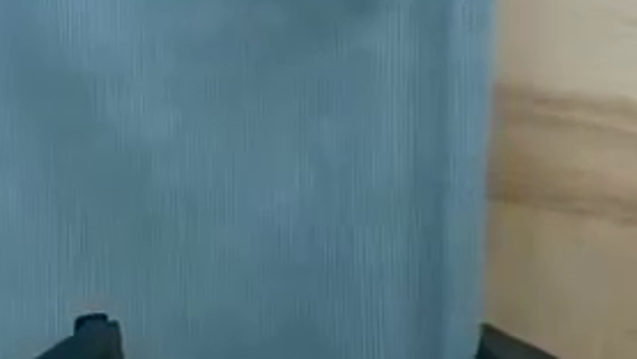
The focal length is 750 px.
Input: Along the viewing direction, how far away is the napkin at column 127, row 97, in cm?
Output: 11.4 centimeters
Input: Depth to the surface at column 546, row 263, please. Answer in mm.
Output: 107 millimeters
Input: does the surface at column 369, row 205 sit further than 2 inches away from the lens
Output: yes
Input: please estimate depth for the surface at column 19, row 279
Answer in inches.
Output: 4.6 inches
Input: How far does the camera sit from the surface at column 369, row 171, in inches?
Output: 4.3 inches
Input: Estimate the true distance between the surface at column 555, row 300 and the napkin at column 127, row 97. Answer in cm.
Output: 6.9 centimeters
